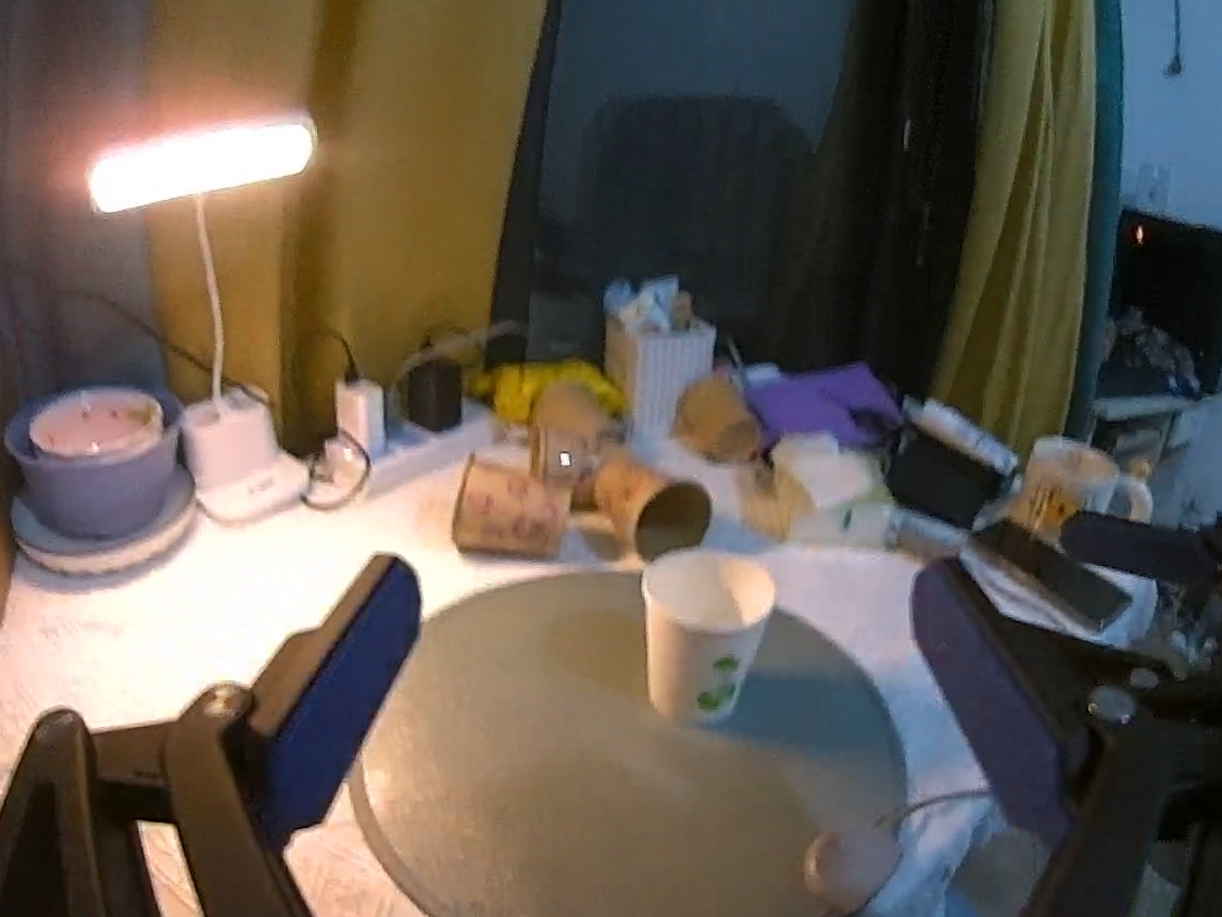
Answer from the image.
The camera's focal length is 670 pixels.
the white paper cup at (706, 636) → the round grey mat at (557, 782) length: 4 in.
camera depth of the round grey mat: 12 in.
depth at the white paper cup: 12 in.
